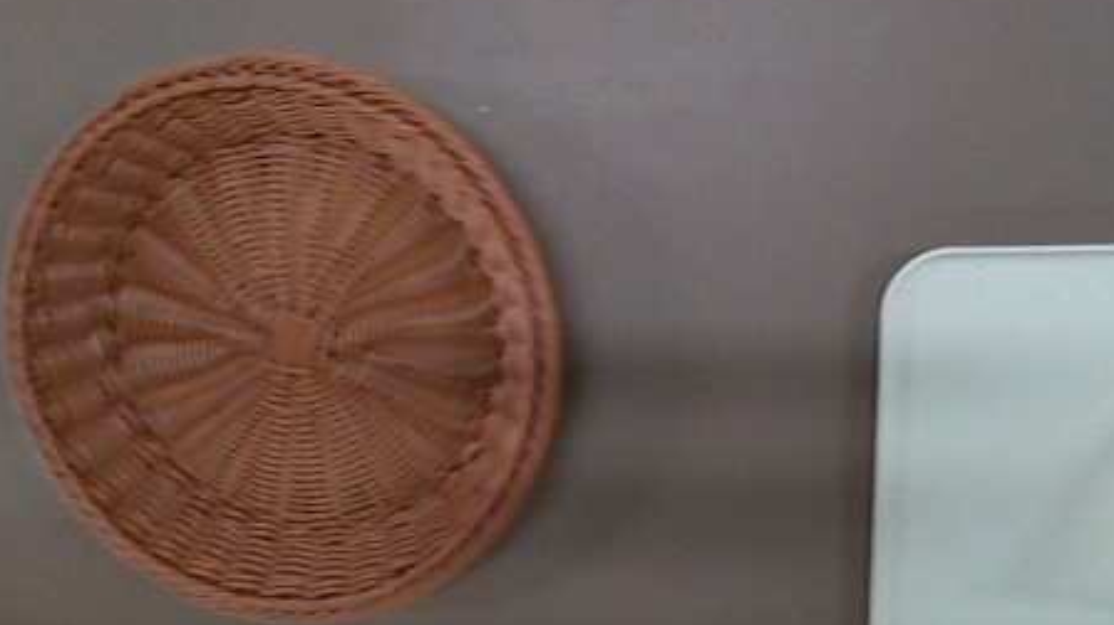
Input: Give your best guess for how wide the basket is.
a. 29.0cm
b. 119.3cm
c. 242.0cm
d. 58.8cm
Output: a
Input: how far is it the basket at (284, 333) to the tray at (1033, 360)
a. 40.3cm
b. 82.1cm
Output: a
